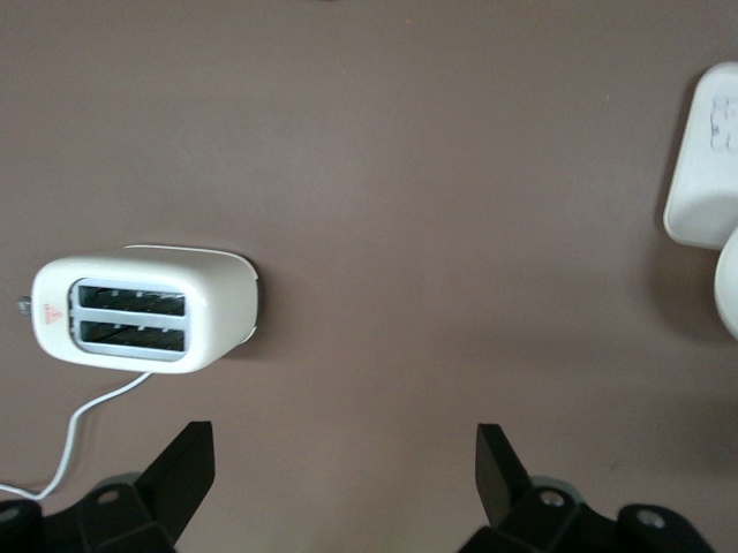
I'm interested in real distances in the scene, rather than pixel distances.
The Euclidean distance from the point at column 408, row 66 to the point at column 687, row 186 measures 15.5 in.
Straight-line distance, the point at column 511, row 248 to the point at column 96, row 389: 26.0 in.
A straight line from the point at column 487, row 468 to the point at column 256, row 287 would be 20.9 in long.
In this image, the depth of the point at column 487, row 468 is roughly 5.4 in.
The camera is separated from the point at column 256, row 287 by 24.7 in.
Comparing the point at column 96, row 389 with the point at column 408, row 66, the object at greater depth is the point at column 96, row 389.
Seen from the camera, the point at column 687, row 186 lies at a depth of 22.5 in.
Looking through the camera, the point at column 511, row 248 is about 23.9 in away.
